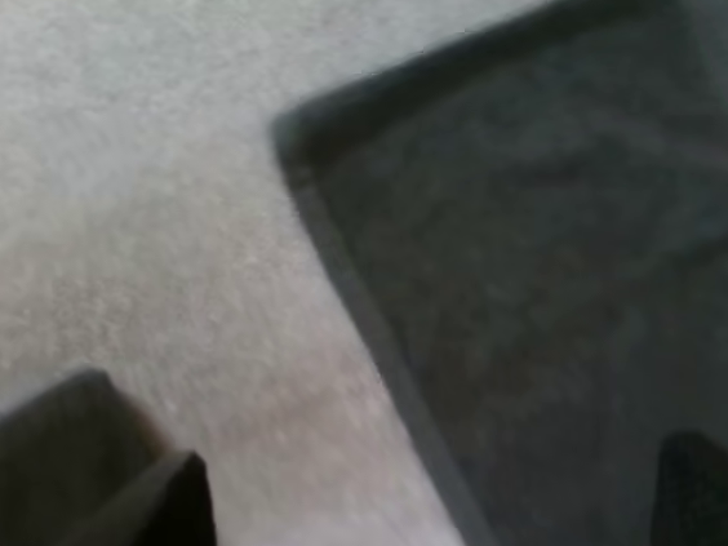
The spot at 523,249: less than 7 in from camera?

No.

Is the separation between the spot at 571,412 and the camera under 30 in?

Yes.

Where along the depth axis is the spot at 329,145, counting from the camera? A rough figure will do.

15 in.

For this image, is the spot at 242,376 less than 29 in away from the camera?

Yes.

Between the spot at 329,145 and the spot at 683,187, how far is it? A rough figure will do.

6 in.

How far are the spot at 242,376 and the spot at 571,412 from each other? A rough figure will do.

6 in.

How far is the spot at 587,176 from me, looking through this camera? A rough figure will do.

14 in.

